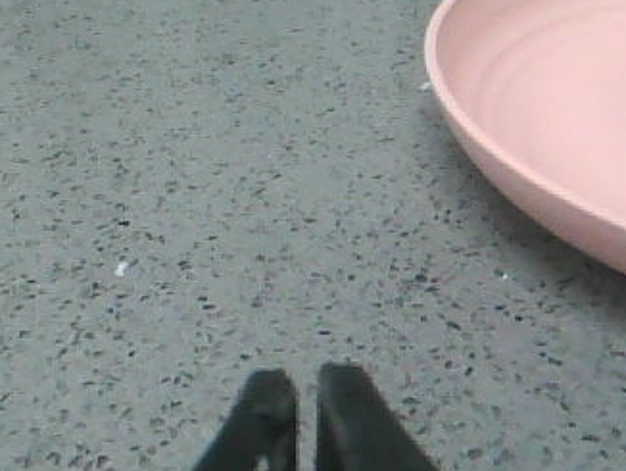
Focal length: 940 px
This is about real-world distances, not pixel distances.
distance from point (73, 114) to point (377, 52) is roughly 101 millimeters
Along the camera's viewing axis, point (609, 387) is 187 millimeters out.
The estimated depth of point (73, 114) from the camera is 279 millimeters.
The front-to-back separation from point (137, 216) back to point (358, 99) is 49 millimeters.
